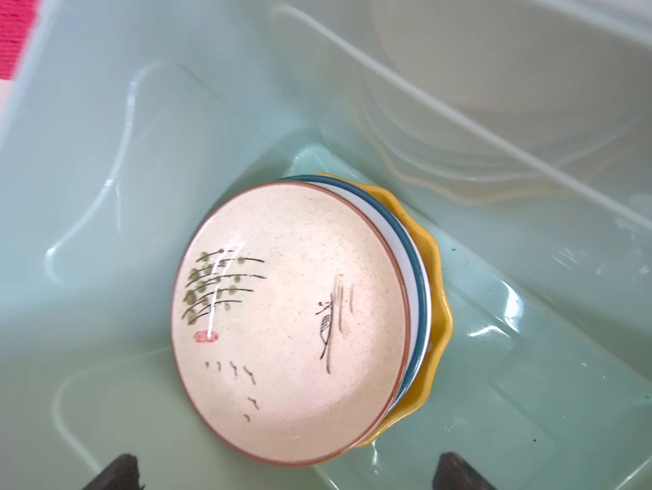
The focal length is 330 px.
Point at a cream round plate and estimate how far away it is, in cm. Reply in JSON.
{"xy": [289, 329], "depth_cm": 24.3}
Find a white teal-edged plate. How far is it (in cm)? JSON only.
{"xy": [420, 287], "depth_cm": 20.6}
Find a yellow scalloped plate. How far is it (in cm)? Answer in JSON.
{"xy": [441, 317], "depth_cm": 21.9}
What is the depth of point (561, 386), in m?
0.21
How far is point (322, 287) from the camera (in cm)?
23.3
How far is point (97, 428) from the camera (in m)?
0.19
